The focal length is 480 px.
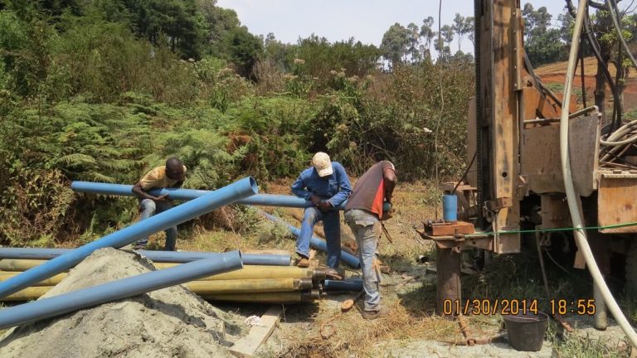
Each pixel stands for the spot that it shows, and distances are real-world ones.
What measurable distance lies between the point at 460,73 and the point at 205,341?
34.2 feet

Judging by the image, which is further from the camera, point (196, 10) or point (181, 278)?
point (196, 10)

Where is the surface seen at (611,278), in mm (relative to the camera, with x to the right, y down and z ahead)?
(3186, 1077, 5254)

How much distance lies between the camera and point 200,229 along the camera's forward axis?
809 cm

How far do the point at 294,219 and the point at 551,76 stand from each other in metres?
20.0

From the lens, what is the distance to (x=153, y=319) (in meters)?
3.70

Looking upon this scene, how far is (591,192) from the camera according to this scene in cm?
428

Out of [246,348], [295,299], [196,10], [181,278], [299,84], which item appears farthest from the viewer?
[196,10]

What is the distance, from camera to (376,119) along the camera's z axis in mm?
12398

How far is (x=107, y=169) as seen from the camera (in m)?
7.72

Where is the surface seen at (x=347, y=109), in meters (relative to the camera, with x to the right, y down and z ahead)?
(0.72, -1.74, 12.15)

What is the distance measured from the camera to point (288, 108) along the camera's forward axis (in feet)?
39.7

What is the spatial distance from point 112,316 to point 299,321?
2.09m

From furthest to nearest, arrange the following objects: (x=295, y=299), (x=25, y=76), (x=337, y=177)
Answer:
(x=25, y=76)
(x=337, y=177)
(x=295, y=299)

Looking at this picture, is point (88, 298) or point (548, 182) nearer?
point (88, 298)

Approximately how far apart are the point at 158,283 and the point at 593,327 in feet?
13.0

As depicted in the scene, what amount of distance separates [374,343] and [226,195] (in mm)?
2071

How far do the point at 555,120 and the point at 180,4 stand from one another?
2824 cm

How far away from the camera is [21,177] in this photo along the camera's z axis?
704 centimetres

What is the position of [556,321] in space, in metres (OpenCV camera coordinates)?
(2.32, 1.39, 4.70)

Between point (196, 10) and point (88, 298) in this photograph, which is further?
point (196, 10)

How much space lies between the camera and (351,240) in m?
8.09

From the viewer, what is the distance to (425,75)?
40.9 feet
